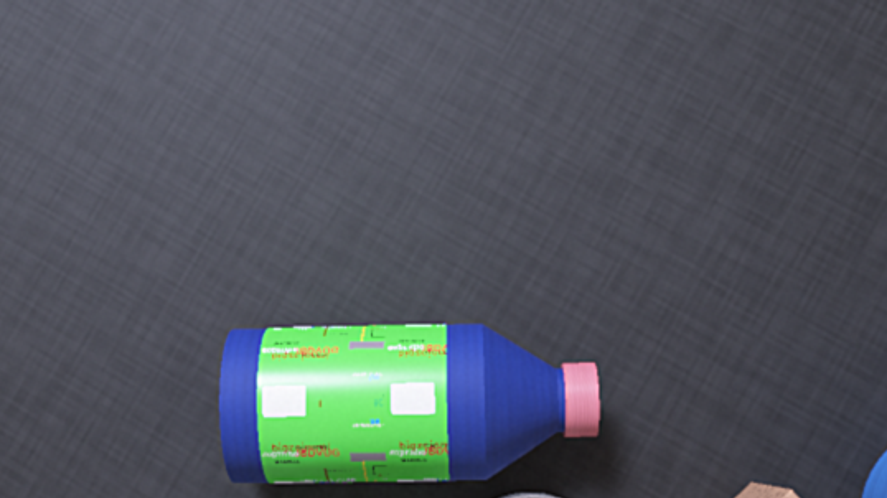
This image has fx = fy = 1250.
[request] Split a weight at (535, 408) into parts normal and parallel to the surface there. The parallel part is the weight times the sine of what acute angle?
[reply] 34 deg
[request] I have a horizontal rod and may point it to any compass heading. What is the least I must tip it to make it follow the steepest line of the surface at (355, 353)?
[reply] 37 deg
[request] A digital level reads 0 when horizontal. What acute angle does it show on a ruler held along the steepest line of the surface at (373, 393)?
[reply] 6 deg
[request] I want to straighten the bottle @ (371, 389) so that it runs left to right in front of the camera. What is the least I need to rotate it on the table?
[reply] 1 deg
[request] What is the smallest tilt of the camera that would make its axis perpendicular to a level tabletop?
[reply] 8 deg
